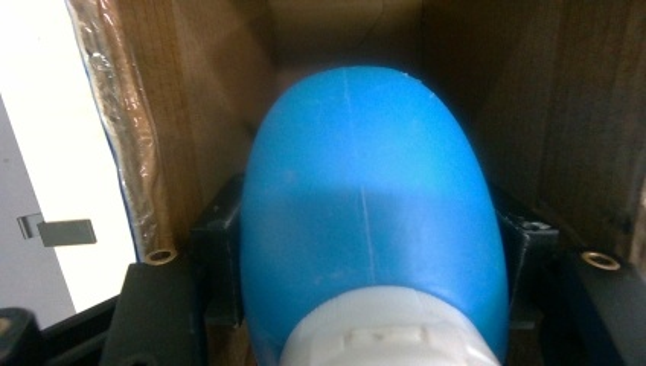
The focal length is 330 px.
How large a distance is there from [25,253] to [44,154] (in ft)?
0.345

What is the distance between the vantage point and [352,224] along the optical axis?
0.211 feet

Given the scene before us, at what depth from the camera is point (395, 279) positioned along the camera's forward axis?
0.061 meters

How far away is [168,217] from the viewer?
66 millimetres

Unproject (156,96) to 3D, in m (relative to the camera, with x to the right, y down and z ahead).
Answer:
(-0.036, -0.019, 0.071)

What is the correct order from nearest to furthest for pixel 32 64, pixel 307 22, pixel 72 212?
pixel 307 22 → pixel 32 64 → pixel 72 212

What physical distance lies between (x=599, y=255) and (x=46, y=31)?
0.317 metres

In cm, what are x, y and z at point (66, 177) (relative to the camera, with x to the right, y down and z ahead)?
(-20.3, -0.4, 25.9)

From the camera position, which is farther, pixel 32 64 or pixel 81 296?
pixel 81 296

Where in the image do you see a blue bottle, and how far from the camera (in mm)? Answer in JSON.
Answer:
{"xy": [374, 229], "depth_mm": 64}

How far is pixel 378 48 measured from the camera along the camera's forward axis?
0.665 ft

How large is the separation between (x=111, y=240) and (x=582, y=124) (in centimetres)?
31.5

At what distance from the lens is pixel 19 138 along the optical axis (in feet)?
0.826

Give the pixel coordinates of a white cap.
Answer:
(389, 337)

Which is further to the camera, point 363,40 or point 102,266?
point 102,266

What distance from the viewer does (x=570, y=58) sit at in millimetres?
84

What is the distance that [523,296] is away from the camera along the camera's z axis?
77 mm

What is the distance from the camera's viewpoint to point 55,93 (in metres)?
0.240

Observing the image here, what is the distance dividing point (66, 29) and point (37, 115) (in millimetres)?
69
